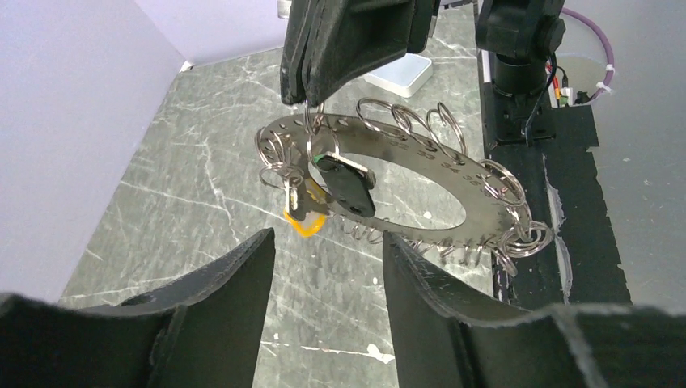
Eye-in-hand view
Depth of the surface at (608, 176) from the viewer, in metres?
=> Approx. 0.388 m
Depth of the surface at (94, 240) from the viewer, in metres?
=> Approx. 0.652 m
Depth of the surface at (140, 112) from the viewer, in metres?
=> Approx. 0.780 m
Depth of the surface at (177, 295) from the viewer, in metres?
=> Approx. 0.079 m
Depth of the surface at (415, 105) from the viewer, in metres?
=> Approx. 0.546 m
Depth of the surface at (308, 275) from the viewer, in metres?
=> Approx. 0.461 m
